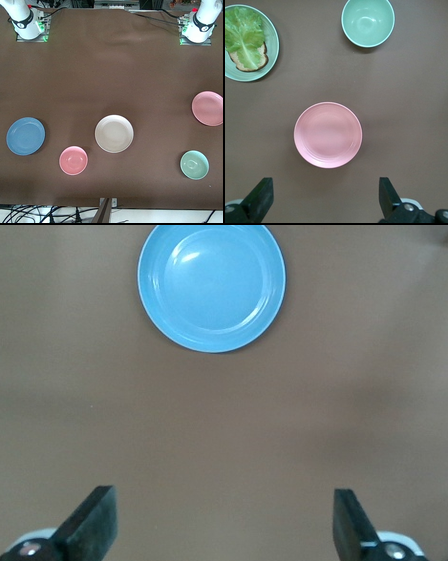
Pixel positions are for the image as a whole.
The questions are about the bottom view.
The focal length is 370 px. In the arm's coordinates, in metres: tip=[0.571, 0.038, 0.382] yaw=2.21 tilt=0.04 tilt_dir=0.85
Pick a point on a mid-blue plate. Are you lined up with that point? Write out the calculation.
Mid-blue plate: at (210, 275)
Going straight down, the gripper lands at: (240, 364)
Offset right in the image ≈ -0.040 m
Offset up in the image ≈ 0.126 m
Image right, in the arm's axes = (cos(yaw), sin(yaw)) = (cos(2.21), sin(2.21)) = (-0.597, 0.803)
Image up, in the arm's axes = (-sin(yaw), cos(yaw)) = (-0.803, -0.597)
Move = offset right × image right + offset up × image up = -0.040 × (-0.597, 0.803) + 0.126 × (-0.803, -0.597) = (-0.077, -0.107) m
New position = tip + move = (0.571, 0.038) + (-0.077, -0.107) = (0.494, -0.069) m
Distance to move = √((-0.077)² + (-0.107)²) = 0.132 m
Lined up (within 0.02 m)? 0.132 ≥ 0.02, so no
